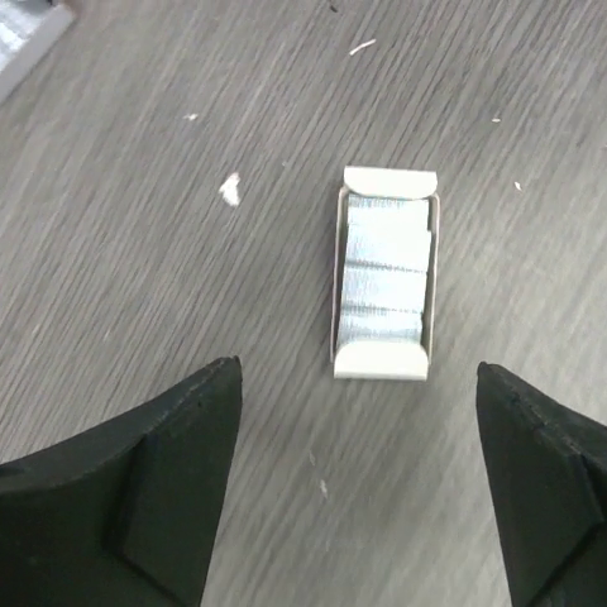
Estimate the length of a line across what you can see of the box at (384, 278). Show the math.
Physical span ≈ 6.5 cm
Opposite edges: (380, 378), (390, 169)
Span in pixels = √((390 - 380)² + (378 - 169)²) = 209 px
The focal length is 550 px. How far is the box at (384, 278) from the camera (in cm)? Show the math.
Distance = focal length · physical span / span in pixels = 550 · 6.5 / 209 = 17.1 cm
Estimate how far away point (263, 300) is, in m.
0.183
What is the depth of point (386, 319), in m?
0.171
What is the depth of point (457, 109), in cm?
18.5
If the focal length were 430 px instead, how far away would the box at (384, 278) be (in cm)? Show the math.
Distance = focal length · physical span / span in pixels = 430 · 6.5 / 209 = 13.4 cm
